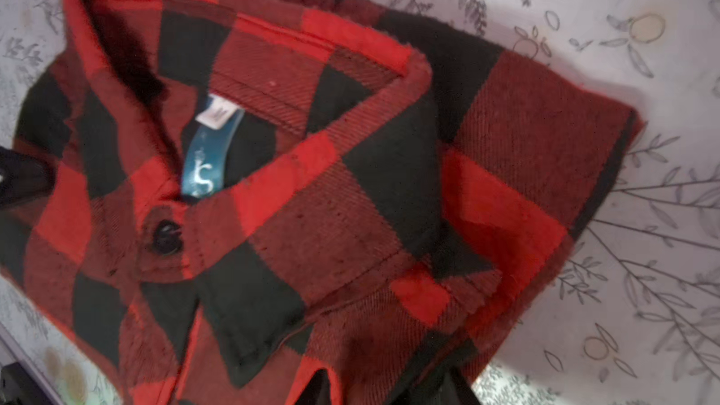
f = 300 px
The side of the image the black button must move toward to reach the floral table cover near <650, 383> is the right.
The vertical direction in the image that takes the gripper toward the black button is up.
Vertical direction of the floral table cover near <650, 383> from the black button in the frame: down
